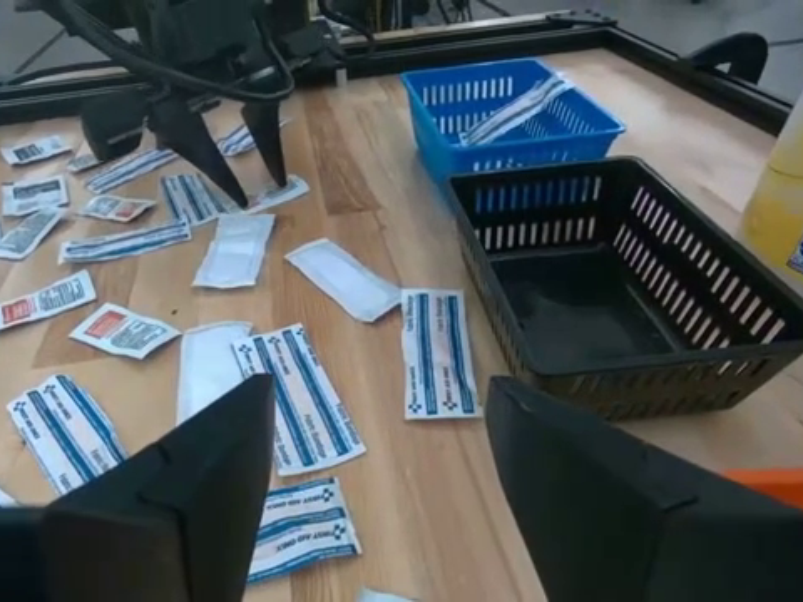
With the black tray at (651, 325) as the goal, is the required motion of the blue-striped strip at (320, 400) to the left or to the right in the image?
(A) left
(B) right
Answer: (B) right
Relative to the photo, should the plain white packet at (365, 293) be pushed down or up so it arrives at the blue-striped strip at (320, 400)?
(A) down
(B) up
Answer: (A) down
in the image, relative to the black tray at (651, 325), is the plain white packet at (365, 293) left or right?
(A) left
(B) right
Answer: (A) left
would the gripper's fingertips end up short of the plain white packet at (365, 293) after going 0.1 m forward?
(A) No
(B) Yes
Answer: (B) Yes
